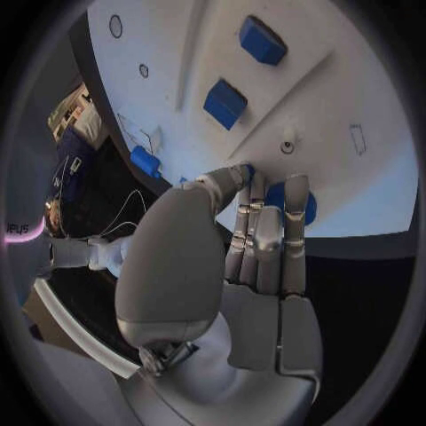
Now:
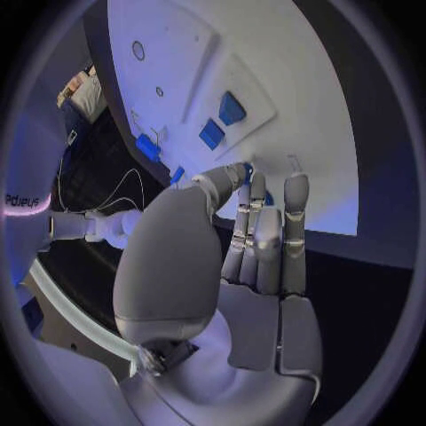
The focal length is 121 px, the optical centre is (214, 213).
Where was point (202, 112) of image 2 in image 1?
[207, 77]
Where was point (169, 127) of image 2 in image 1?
[163, 126]
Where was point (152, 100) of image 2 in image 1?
[138, 90]
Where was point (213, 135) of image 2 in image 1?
[228, 103]
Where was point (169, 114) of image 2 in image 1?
[160, 102]
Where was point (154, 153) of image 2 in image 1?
[152, 167]
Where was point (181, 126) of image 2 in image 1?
[178, 116]
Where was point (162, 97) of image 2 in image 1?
[148, 77]
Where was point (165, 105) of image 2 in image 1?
[153, 88]
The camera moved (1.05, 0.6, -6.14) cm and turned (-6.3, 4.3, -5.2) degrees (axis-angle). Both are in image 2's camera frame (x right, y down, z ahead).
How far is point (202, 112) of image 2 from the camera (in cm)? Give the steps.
In image 1: (207, 77)
Lens distortion: too large to triangulate
Depth ≈ 11.3 cm
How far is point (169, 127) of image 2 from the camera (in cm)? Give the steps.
In image 1: (163, 126)
Lens distortion: too large to triangulate
Depth ≈ 17.6 cm
